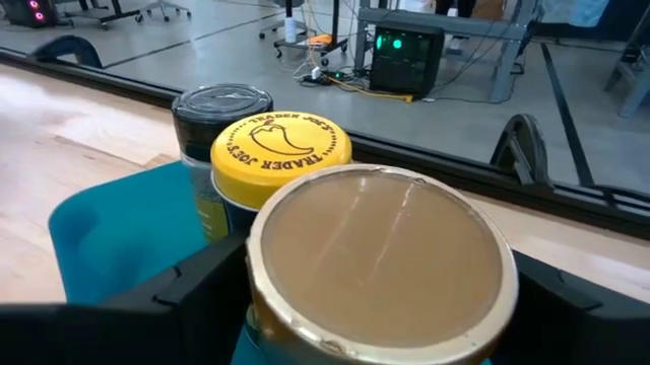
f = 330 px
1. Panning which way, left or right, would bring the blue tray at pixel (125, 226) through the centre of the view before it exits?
left
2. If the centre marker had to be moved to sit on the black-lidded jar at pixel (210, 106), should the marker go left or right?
left
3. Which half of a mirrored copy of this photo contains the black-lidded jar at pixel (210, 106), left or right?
right
